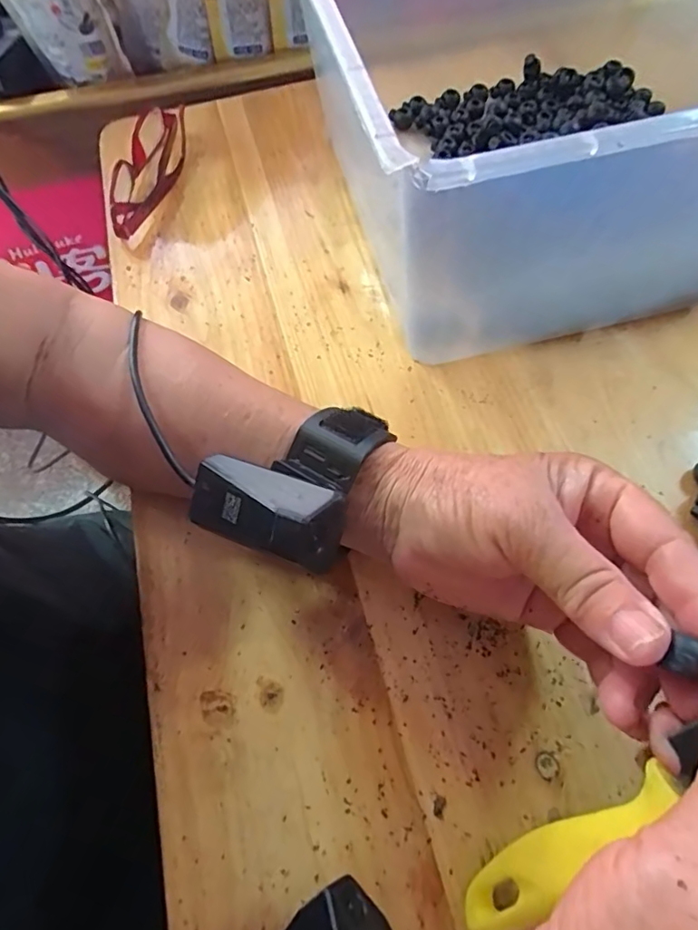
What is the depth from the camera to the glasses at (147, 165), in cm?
39.4
